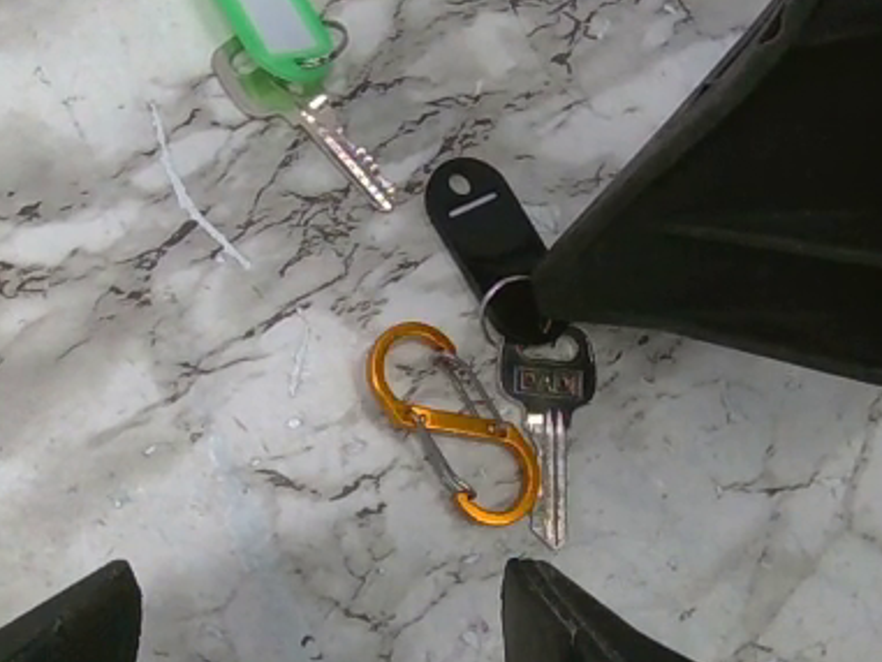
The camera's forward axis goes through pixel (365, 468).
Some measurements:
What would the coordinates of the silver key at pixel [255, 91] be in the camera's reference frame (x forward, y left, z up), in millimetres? [205, 25, 85]
